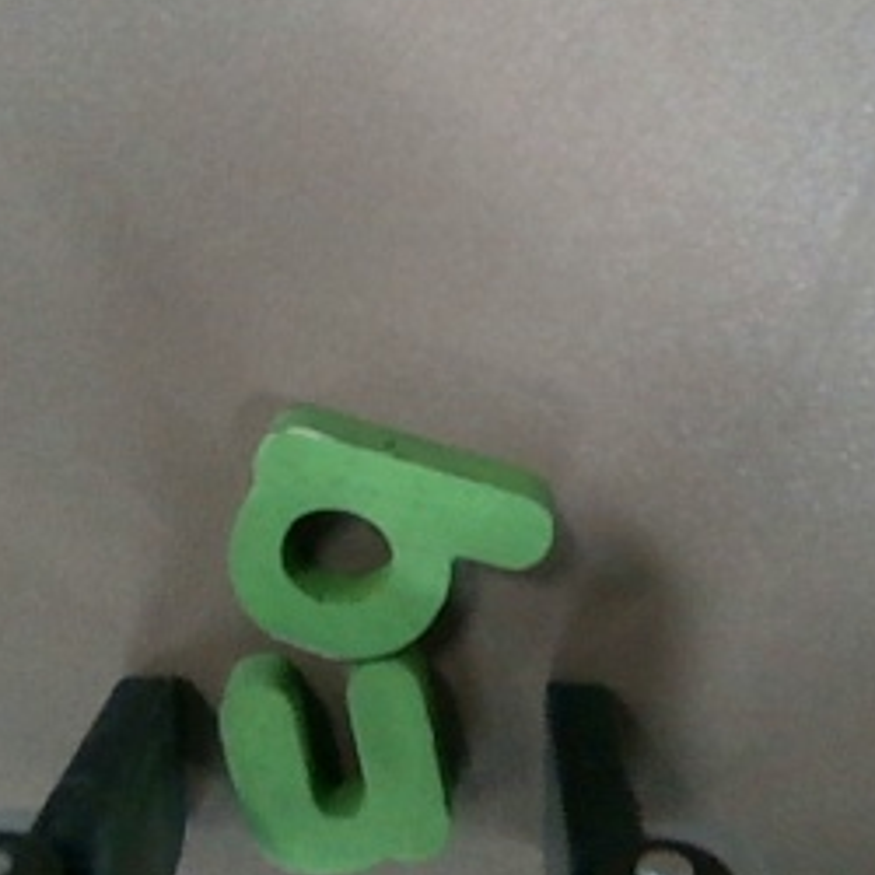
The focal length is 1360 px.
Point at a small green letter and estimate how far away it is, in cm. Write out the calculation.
Pixel: (439, 505)
Endpoints: (355, 657), (421, 439)
Apparent span = √((421 − 355)² + (657 − 439)²) = 228 px
Real span ≈ 2.5 cm
Depth = focal length × real span ÷ apparent span = 1360 × 2.5 ÷ 228 = 14.9 cm
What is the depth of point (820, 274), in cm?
14.5
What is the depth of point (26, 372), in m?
0.150
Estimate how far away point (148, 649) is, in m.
0.155
